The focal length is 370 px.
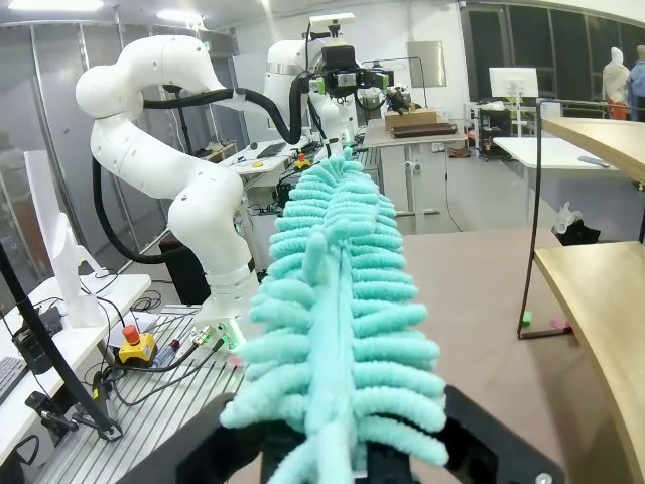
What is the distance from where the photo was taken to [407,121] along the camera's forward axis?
2.149m

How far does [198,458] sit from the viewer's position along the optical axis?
7.9 cm

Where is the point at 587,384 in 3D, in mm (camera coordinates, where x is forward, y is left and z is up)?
(394, -378, -191)

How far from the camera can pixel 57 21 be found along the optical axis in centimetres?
201.5

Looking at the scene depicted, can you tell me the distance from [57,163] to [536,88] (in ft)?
19.319

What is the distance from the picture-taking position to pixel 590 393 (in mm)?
379

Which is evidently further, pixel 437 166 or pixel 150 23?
pixel 437 166

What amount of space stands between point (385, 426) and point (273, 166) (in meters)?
2.173

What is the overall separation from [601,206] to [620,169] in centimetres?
305.9

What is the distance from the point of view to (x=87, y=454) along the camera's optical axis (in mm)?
554

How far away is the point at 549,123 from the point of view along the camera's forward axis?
33.8cm

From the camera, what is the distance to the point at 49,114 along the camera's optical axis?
7.427 ft

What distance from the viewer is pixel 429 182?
3981 millimetres

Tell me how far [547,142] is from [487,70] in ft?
16.020

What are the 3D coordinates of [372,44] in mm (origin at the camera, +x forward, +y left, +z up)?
(4976, -774, 3209)

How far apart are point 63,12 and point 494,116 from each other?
17.835 feet

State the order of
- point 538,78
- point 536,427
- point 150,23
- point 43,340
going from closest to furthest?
point 536,427, point 43,340, point 150,23, point 538,78

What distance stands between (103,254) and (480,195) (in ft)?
12.423

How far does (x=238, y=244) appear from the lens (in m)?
0.742

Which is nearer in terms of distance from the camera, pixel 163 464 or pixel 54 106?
pixel 163 464

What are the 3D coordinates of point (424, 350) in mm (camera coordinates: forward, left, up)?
(96, -29, -28)

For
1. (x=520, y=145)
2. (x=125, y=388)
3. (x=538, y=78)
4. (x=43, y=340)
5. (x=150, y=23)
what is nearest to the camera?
(x=43, y=340)
